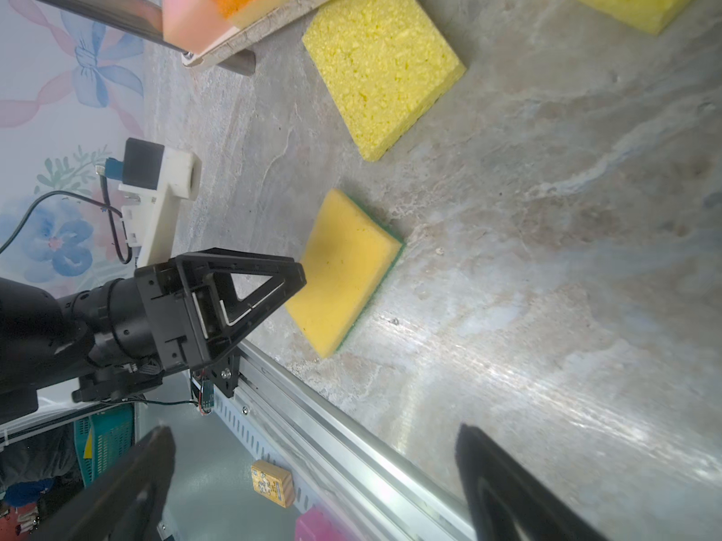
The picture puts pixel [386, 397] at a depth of 25.1 centimeters.
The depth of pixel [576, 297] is 17.7 centimeters.
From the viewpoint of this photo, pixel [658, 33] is 15.2 centimeters away.
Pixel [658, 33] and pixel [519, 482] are 18.6 centimeters apart.
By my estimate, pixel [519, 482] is 7.4 centimeters from the camera.
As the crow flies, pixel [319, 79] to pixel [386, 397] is 25.9 centimeters.
